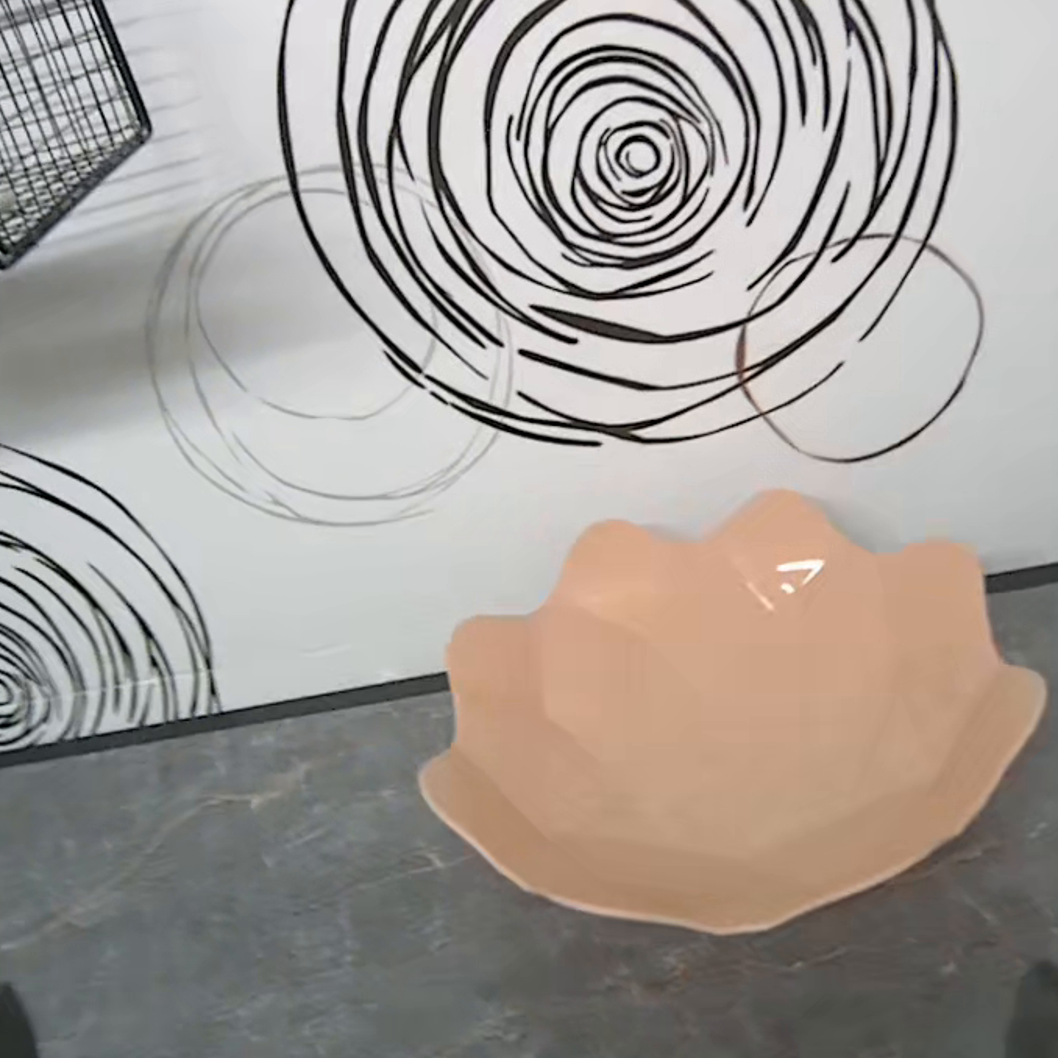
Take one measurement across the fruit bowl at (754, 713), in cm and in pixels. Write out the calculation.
Actual size ≈ 24.2 cm
Edge pixels: (476, 848), (981, 570)
Size in the image = sqrt((981 - 476)^2 + (848 - 570)^2) = 576 px
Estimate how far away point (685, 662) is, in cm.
52.8
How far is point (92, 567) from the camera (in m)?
0.635
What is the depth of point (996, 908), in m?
0.390
